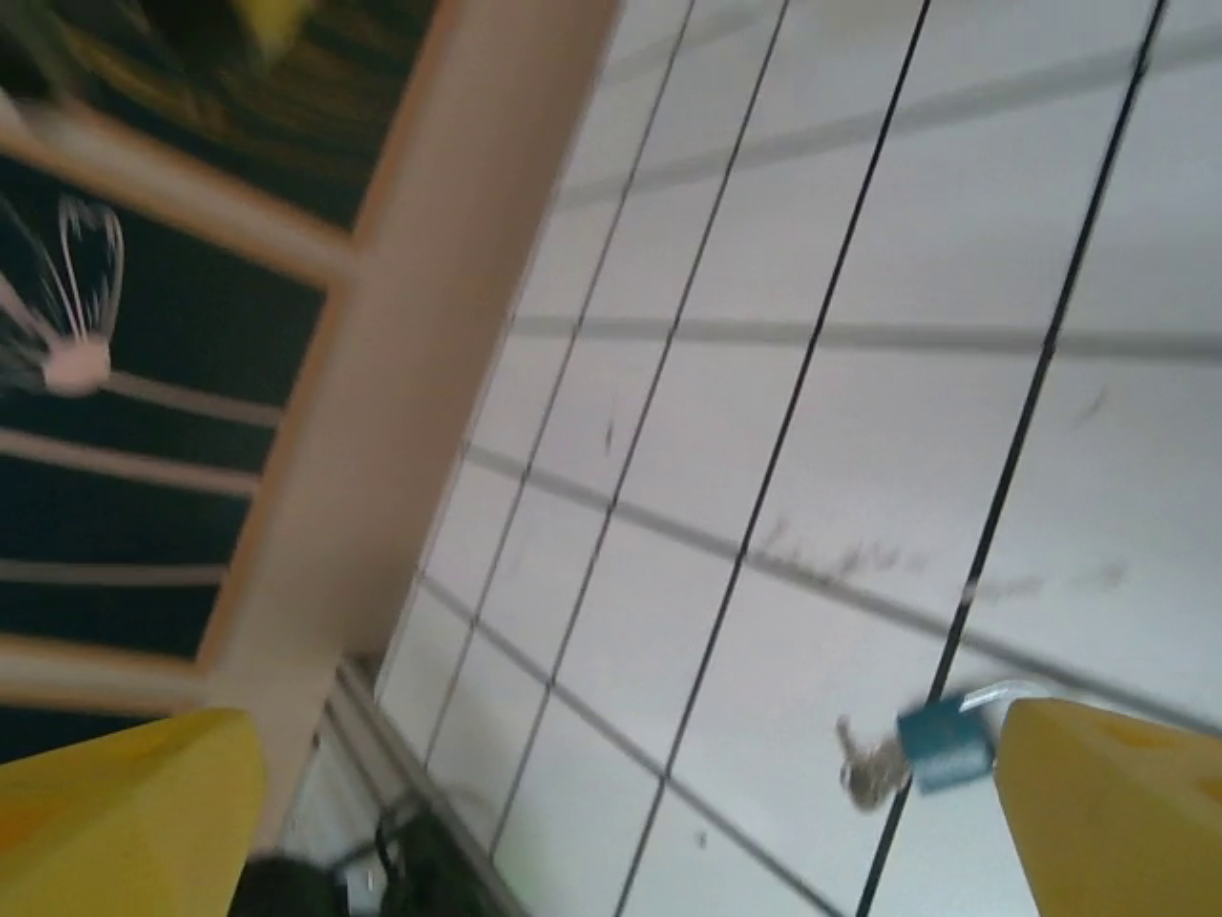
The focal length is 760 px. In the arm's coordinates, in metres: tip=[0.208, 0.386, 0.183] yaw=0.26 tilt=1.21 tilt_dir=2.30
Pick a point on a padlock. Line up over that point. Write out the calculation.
Padlock: at (940, 742)
Spot straight below the gripper: (1162, 816)
Gap right in the picture ≈ -0.050 m
Gap up in the picture ≈ 0.024 m
Picture right, in the arm's axes = (cos(yaw), sin(yaw)) = (cos(0.26), sin(0.26)) = (0.966, 0.257)
Picture up, in the arm's axes = (-sin(yaw), cos(yaw)) = (-0.257, 0.966)
Move = gap right × picture right + gap up × picture up = -0.050 × (0.966, 0.257) + 0.024 × (-0.257, 0.966) = (-0.054, 0.010) m
Goal = tip + move = (0.208, 0.386) + (-0.054, 0.010) = (0.154, 0.396) m
Length of the move = √((-0.054)² + 0.010²) = 0.055 m
Lined up to begin with (within 0.02 m)? 0.055 ≥ 0.02, so no
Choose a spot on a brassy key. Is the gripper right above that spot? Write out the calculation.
Brassy key: at (873, 770)
Spot straight below the gripper: (1162, 816)
Gap right in the picture ≈ -0.079 m
Gap up in the picture ≈ 0.020 m
Picture right, in the arm's axes = (cos(yaw), sin(yaw)) = (cos(0.26), sin(0.26)) = (0.966, 0.257)
Picture up, in the arm's axes = (-sin(yaw), cos(yaw)) = (-0.257, 0.966)
Move = gap right × picture right + gap up × picture up = -0.079 × (0.966, 0.257) + 0.020 × (-0.257, 0.966) = (-0.081, -0.001) m
Goal = tip + move = (0.208, 0.386) + (-0.081, -0.001) = (0.127, 0.385) m
Length of the move = √((-0.081)² + (-0.001)²) = 0.081 m
Lined up (within 0.02 m)? 0.081 ≥ 0.02, so no
